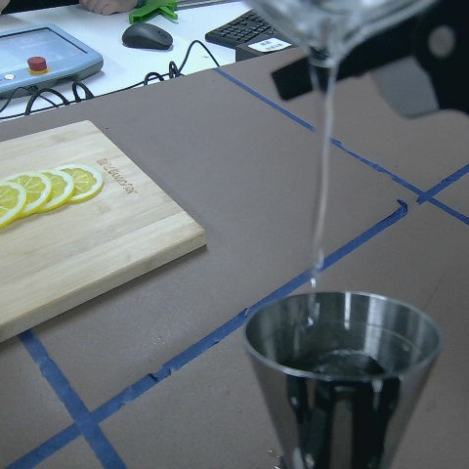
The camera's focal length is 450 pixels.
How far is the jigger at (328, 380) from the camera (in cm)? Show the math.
Physical size ≈ 4.0 cm
Edges: (258, 380), (427, 380)
Apparent size = 427 − 258 = 169 px
Depth = focal length × physical size / apparent size = 450 × 4.0 / 169 = 10.7 cm
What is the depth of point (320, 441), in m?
0.107
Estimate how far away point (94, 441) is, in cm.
28.1
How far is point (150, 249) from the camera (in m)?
0.384
